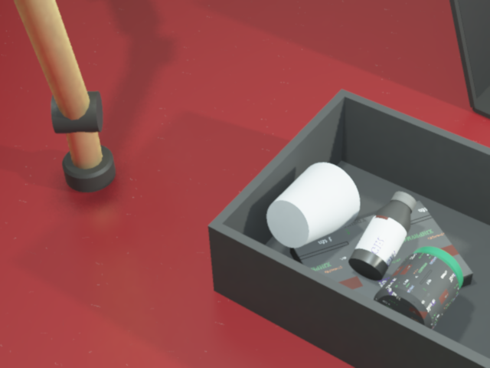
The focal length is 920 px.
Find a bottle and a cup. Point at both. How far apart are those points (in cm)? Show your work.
Bottle: pixel (383, 238), depth ≈ 110.5 cm
Cup: pixel (314, 205), depth ≈ 110.3 cm
Offset across the image ≈ 9.1 cm
Depth offset = 110.5 - 110.3 = 0.2 cm
Distance = √(offset across the image² + depth offset²) = √(9.1² + 0.2²) = 9.1 cm
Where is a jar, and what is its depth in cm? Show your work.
Pixel: (423, 286)
Opposite edges: (398, 267), (450, 305)
Size in the image = √((450 - 398)² + (305 - 267)²) = 64 px
Actual size ≈ 7.1 cm
Distance from the camera = focal length × actual size / size in the image = 920 × 7.1 / 64 = 102.1 cm
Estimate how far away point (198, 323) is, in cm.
112.3
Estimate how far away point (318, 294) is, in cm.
102.4
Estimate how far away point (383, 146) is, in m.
1.246
